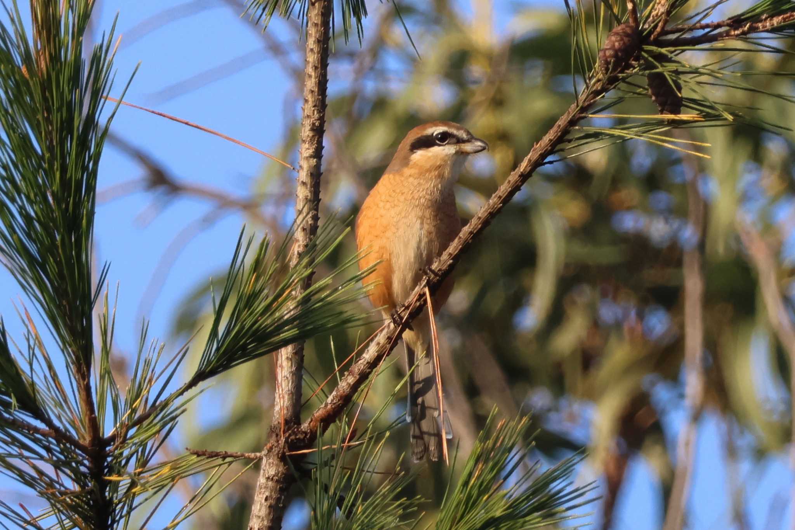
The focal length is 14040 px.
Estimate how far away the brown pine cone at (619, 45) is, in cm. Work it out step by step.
Endpoints: (634, 24), (605, 71)
True size ≈ 2.1 cm
Size in pixels = √((634 - 605)² + (71 - 24)²) = 55 px
Depth = focal length × true size / size in pixels = 14040 × 2.1 / 55 = 536.1 cm
